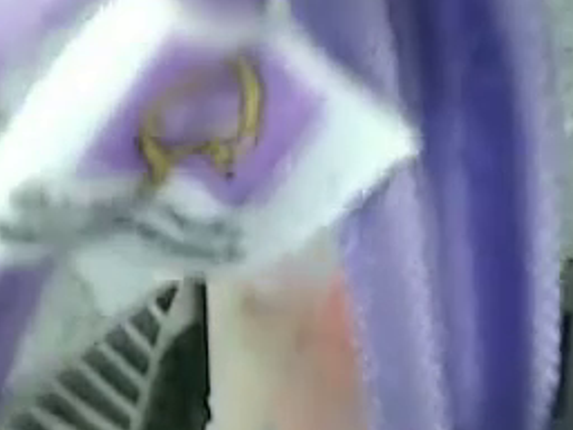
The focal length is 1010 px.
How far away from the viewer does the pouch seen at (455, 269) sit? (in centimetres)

About 11.1 centimetres from the camera.

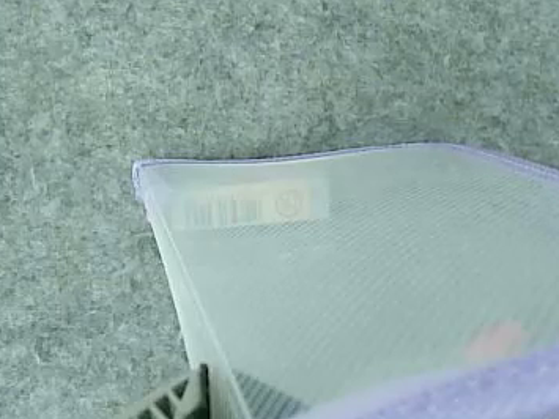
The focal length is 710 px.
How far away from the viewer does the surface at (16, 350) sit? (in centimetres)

About 26.4 centimetres from the camera.

